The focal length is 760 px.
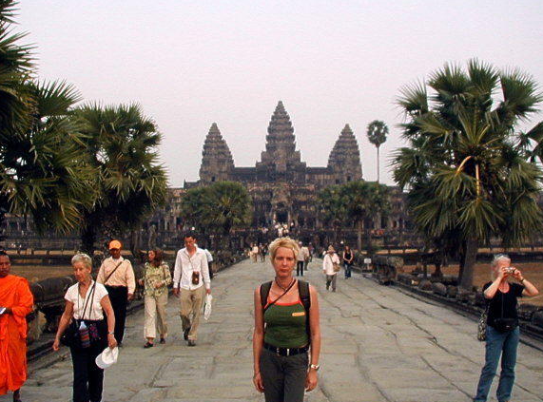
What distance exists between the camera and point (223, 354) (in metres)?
9.72

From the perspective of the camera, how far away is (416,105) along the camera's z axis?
69.2 ft

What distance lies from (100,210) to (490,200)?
32.1 ft

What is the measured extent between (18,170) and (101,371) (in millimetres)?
5108

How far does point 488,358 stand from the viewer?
6640 mm

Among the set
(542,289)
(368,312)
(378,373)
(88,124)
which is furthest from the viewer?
(542,289)

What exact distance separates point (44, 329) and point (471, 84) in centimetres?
1315

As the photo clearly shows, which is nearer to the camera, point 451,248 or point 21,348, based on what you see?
point 21,348

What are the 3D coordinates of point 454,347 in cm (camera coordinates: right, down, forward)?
(249, 199, 1041)

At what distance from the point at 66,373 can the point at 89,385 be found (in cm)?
205

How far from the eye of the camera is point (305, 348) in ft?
15.5

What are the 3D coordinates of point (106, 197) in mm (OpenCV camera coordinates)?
(-3917, -91, 17916)

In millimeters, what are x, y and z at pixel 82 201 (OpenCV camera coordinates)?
(-2883, 15, 11459)

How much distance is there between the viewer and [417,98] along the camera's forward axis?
2109 cm

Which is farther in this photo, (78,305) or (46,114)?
(46,114)

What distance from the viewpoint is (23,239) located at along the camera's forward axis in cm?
7393

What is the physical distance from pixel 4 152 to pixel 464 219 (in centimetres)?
1142

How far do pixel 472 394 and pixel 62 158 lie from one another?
6695mm

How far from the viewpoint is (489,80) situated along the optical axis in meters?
19.5

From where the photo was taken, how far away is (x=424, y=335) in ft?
38.3

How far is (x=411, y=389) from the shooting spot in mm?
7504

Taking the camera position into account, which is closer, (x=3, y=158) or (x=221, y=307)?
(x=3, y=158)

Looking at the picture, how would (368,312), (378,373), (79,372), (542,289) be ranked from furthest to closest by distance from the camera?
(542,289) → (368,312) → (378,373) → (79,372)
